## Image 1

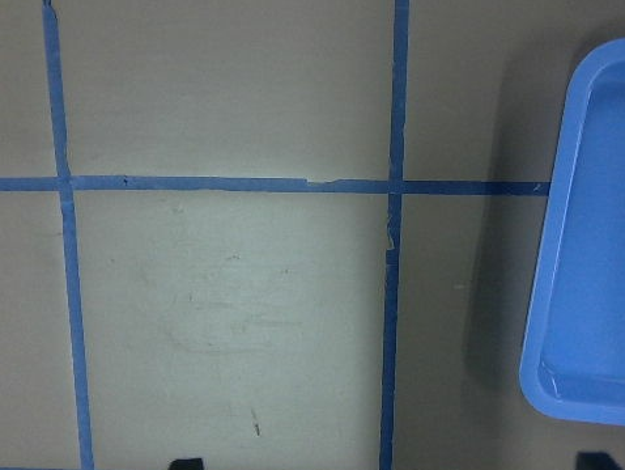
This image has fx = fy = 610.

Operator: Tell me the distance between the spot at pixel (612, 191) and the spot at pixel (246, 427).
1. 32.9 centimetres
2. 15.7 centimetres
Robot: 1. 32.9 centimetres
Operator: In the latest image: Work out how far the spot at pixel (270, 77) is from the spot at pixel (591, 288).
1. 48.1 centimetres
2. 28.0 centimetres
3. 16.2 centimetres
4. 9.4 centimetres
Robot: 2. 28.0 centimetres
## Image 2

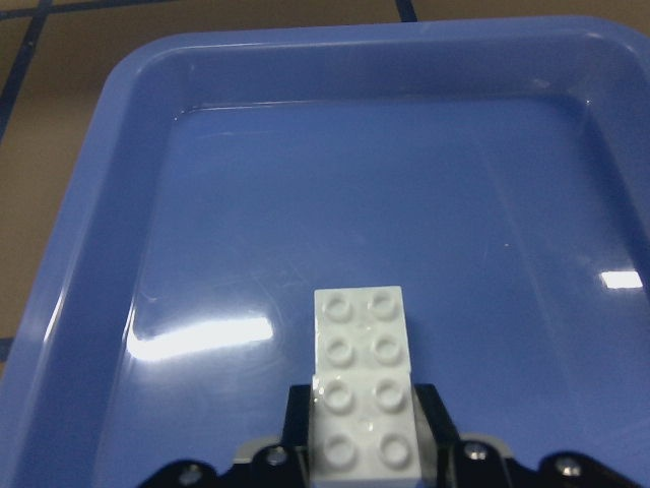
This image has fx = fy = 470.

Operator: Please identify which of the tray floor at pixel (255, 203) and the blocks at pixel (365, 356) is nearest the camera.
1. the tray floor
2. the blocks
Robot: 2. the blocks
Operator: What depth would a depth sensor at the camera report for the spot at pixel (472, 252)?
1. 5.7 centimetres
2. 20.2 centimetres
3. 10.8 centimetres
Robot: 2. 20.2 centimetres
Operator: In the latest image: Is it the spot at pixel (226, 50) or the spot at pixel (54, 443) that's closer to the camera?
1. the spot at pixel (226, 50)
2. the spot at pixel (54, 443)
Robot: 2. the spot at pixel (54, 443)
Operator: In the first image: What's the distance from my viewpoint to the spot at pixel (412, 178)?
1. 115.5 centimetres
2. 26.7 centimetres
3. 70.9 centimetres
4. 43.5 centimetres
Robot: 4. 43.5 centimetres
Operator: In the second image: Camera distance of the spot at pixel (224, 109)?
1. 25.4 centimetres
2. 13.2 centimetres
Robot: 1. 25.4 centimetres
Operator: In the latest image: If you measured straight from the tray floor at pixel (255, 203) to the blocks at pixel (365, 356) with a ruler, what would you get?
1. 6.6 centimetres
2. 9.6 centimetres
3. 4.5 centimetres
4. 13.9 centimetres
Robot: 2. 9.6 centimetres
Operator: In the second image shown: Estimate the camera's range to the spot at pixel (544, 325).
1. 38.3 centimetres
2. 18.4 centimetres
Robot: 2. 18.4 centimetres
